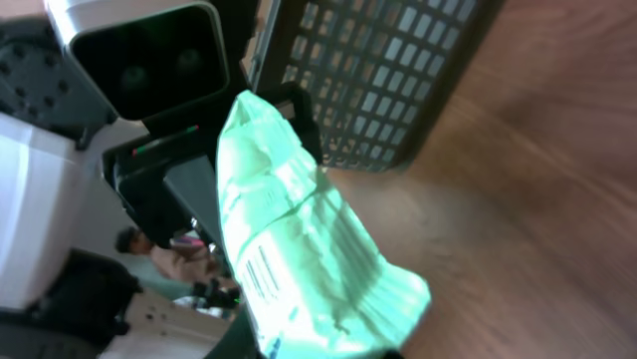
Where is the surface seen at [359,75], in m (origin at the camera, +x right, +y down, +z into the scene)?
(0.056, -0.131, 0.411)

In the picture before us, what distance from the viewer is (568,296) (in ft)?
0.855

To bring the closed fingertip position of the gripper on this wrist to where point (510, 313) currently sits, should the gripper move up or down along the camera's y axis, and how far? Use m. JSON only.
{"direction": "down", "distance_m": 0.094}

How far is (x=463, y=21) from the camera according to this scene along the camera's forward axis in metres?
0.402

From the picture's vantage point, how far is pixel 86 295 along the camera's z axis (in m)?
0.307

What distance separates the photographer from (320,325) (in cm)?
6.4

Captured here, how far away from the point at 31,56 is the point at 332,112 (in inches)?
12.54

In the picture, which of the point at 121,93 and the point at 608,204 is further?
the point at 608,204

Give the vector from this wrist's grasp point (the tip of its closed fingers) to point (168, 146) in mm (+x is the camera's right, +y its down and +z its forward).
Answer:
(-61, -48, 40)

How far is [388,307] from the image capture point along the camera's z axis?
71mm

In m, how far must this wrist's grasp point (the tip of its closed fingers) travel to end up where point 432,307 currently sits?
0.364

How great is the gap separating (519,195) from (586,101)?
0.334 feet

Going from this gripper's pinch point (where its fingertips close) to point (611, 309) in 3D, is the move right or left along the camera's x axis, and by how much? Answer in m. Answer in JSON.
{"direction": "right", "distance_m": 0.216}

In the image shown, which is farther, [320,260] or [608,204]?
[608,204]

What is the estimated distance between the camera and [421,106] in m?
0.457

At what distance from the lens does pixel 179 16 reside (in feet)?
0.323

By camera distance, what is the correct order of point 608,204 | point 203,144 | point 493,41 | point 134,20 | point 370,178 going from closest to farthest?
1. point 134,20
2. point 203,144
3. point 608,204
4. point 493,41
5. point 370,178

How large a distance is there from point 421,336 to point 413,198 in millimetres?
192

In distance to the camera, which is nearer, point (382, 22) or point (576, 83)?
point (576, 83)

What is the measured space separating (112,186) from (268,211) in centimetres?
9.5

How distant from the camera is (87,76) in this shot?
0.102 m

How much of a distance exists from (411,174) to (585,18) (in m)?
0.276

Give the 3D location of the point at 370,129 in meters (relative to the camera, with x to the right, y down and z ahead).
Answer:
(0.079, -0.070, 0.461)

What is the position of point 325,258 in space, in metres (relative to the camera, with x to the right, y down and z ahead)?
(0.002, 0.018, 0.074)

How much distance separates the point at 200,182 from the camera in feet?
0.407

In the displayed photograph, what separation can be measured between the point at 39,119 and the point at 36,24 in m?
0.054

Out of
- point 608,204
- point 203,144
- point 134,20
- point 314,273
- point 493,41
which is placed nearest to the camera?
point 314,273
